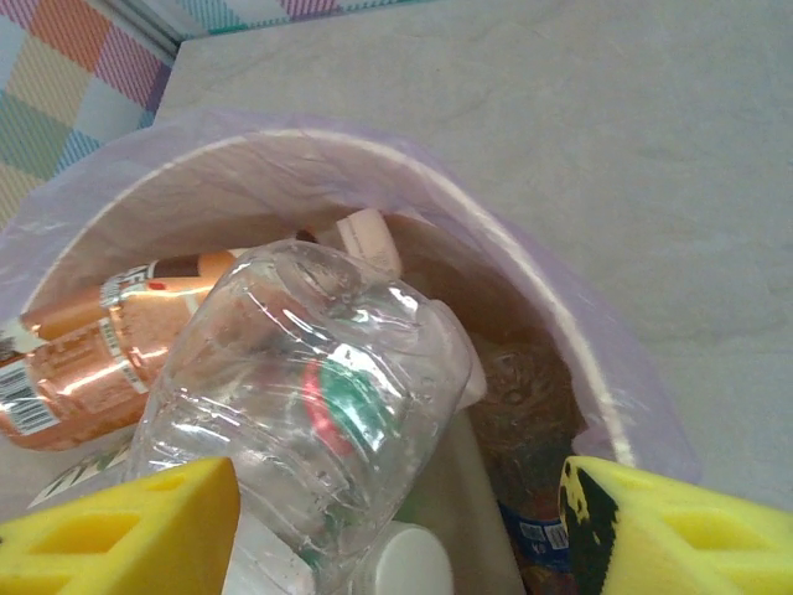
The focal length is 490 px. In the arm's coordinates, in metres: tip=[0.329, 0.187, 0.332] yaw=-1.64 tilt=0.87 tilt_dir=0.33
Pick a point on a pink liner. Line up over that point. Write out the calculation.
Pink liner: at (627, 415)
Where the gripper would land: (539, 468)
Offset right in the image ≈ 0.041 m
Offset up in the image ≈ 0.012 m
Image right, in the arm's axes = (cos(yaw), sin(yaw)) = (cos(-1.64), sin(-1.64)) = (-0.069, -0.998)
Image up, in the arm's axes = (-sin(yaw), cos(yaw)) = (0.998, -0.069)
Move = offset right · image right + offset up · image up = 0.041 · (-0.069, -0.998) + 0.012 · (0.998, -0.069) = (0.009, -0.042) m
Target = tip + move = (0.329, 0.187) + (0.009, -0.042) = (0.338, 0.145) m
Length of the move = √(0.009² + (-0.042)²) = 0.043 m
Lined up before the move (within 0.02 m)? 0.043 ≥ 0.02, so no
